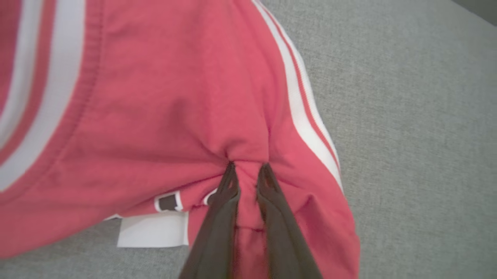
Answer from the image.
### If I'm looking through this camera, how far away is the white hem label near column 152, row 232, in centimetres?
Its depth is about 9.8 cm.

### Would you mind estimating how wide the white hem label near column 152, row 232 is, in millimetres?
Somewhere near 18 mm.

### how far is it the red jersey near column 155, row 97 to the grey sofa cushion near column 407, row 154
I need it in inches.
6.2 in

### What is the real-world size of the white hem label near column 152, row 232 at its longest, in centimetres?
Somewhere around 3.4 cm.

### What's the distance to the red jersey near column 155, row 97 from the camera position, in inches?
Around 3.8 in.

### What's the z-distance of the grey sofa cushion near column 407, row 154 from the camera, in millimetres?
Around 123 mm.

